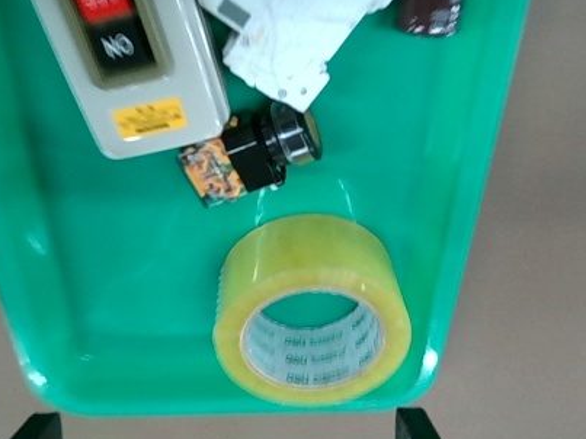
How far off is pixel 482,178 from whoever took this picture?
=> Pixel 482,178 sits about 28.6 cm away.
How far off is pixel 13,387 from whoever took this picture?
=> Pixel 13,387 sits about 40.3 cm away.
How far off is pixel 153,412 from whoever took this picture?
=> Pixel 153,412 sits about 37.7 cm away.
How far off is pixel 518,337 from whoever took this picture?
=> Pixel 518,337 sits about 39.5 cm away.
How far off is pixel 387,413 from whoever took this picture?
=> Pixel 387,413 sits about 43.7 cm away.
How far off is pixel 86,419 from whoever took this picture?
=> Pixel 86,419 sits about 42.7 cm away.
